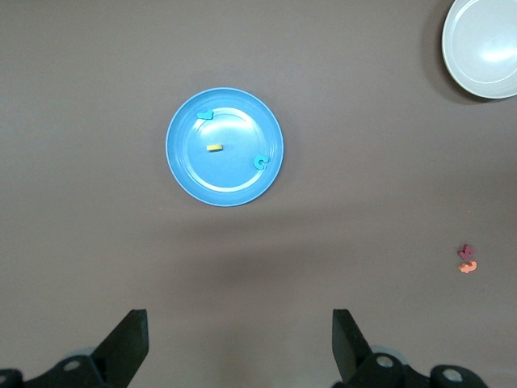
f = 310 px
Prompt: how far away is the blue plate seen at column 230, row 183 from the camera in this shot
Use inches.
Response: about 21.6 in

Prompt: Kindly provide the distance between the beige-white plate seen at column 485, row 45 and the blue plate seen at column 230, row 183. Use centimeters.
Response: about 49.4 cm

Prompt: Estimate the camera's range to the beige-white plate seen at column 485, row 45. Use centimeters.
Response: about 53.0 cm

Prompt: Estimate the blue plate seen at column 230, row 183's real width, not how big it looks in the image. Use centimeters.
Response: about 19.9 cm

